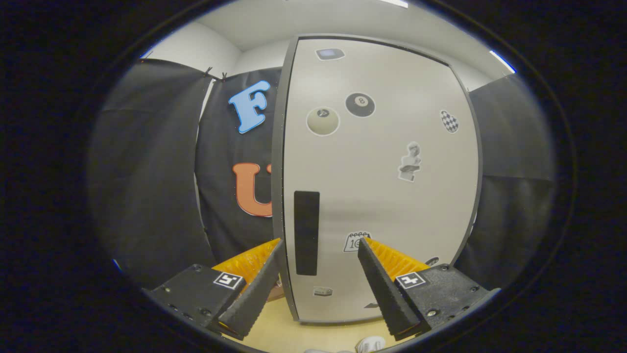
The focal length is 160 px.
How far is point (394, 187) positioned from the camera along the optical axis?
0.679 feet

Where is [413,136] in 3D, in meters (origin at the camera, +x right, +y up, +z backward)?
(0.140, 0.079, -0.199)

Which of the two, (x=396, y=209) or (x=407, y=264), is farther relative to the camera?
(x=396, y=209)

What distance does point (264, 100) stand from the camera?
0.869m

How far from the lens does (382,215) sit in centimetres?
21.2

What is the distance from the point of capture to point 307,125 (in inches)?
7.87

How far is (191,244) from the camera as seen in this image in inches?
27.81

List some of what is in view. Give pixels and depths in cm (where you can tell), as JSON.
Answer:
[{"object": "light wooden floor", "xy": [278, 325]}, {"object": "black vertical handle strip", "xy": [306, 233], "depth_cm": 21.4}, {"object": "shoe cabinet door", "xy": [377, 186], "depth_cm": 20.7}]

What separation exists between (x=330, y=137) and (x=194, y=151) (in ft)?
3.537

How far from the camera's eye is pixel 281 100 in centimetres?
19.7

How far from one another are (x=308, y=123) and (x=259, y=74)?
3.712ft

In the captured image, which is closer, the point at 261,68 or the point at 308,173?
the point at 308,173

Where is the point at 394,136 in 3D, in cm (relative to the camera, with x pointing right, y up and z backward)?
(10.7, 7.5, -20.0)

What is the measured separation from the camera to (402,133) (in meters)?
0.199

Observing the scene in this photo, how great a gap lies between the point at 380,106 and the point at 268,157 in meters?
0.770

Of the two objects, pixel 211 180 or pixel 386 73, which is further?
pixel 211 180

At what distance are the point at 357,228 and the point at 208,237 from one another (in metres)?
1.062

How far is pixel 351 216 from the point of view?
0.694 feet
